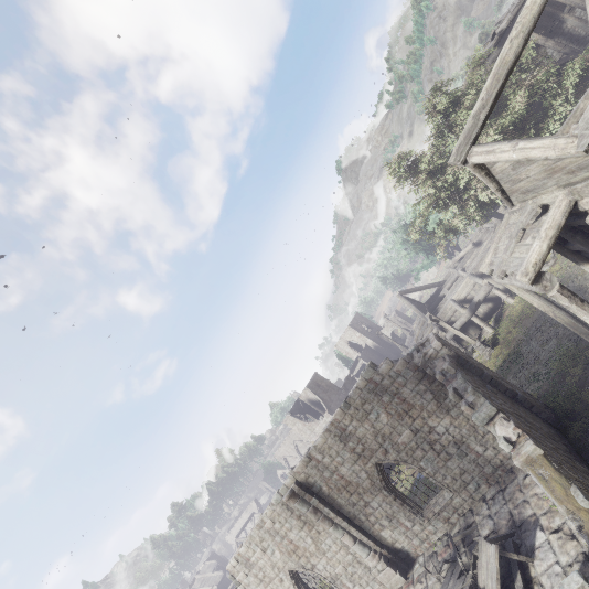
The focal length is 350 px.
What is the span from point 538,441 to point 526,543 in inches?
146

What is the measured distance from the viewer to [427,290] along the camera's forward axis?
218 feet

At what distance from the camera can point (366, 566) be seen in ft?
54.8

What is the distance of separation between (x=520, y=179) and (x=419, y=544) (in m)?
15.9

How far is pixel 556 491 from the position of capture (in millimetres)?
9095

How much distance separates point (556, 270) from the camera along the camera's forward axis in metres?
20.6

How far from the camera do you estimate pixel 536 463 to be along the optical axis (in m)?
9.86

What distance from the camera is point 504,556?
11634mm

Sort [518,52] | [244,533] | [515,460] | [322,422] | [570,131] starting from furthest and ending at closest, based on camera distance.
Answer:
[244,533], [322,422], [515,460], [518,52], [570,131]

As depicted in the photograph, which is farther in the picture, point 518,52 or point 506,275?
point 506,275

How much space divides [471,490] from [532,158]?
13.5m

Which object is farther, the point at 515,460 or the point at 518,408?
the point at 518,408

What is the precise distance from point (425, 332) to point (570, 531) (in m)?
20.7

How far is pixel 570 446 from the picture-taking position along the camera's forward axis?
39.9 ft

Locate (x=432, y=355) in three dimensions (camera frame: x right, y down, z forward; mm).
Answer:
(5664, 2564, 14421)

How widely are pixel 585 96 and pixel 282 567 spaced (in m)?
24.2

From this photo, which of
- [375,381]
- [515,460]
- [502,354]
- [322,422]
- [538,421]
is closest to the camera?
[515,460]

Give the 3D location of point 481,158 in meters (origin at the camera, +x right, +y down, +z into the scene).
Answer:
(4.66, -3.34, 9.17)

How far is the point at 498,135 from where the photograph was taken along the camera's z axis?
18374mm

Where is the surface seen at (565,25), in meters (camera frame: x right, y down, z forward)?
(17.86, -17.57, 25.03)

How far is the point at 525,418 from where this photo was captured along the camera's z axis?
12214 mm

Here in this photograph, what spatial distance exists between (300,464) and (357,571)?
6256 mm

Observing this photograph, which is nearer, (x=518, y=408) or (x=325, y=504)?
(x=518, y=408)
